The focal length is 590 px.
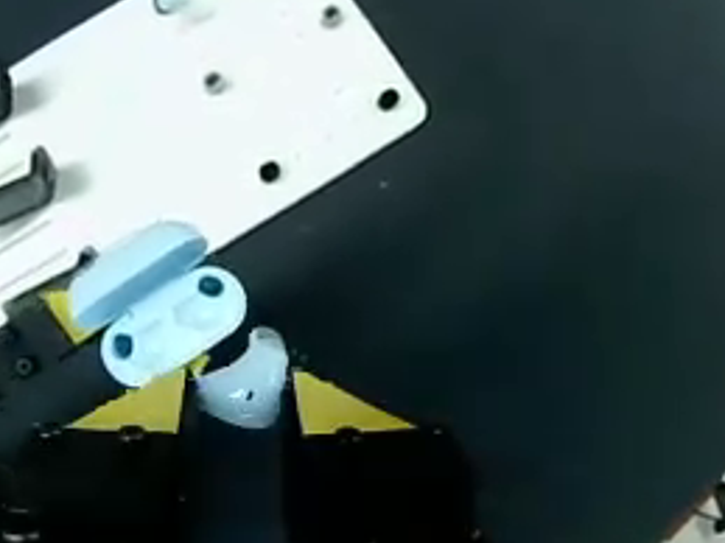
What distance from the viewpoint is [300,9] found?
32.3 centimetres

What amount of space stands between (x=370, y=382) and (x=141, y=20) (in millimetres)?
252

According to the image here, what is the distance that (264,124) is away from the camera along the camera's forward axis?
320 mm

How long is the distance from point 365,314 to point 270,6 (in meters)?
0.189

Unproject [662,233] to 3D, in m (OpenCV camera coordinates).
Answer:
(0.208, -0.016, 0.373)

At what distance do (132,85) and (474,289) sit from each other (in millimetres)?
233

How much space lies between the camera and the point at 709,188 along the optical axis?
0.381m

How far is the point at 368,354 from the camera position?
0.338 m

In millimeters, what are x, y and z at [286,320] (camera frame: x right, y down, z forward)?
(-42, 28, 330)

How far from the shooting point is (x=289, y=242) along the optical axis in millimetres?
330

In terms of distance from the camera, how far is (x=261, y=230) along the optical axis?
0.327 metres

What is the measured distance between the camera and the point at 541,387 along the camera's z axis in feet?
1.169

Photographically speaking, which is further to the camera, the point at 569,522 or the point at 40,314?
the point at 569,522

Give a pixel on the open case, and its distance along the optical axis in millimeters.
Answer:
(152, 298), 175 millimeters

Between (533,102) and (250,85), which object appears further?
(533,102)

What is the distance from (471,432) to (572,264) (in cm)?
11.9

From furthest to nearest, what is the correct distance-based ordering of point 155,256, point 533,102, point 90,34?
point 533,102 > point 90,34 > point 155,256

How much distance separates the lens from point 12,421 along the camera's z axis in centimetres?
30.2
